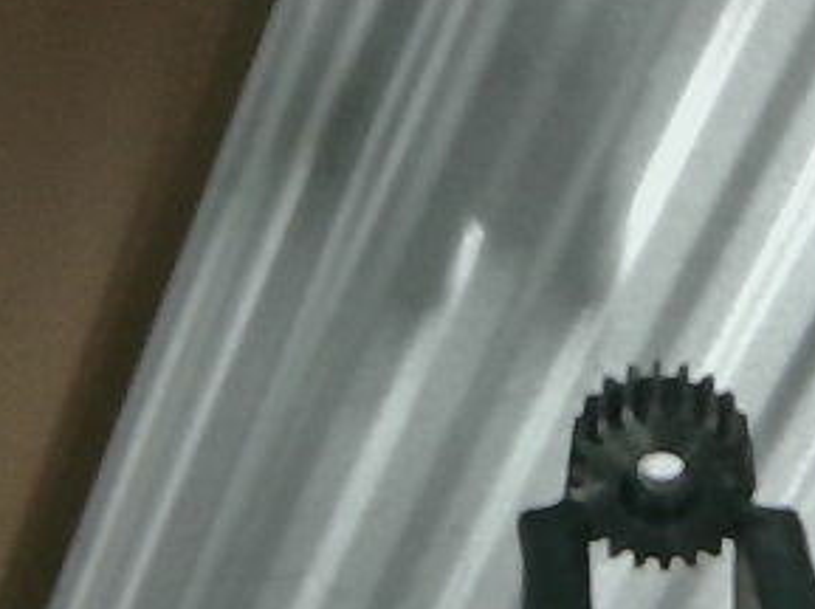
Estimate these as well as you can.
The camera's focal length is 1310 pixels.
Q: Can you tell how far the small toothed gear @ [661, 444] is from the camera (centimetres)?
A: 16.1 centimetres
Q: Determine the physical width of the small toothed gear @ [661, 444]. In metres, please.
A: 0.023 metres
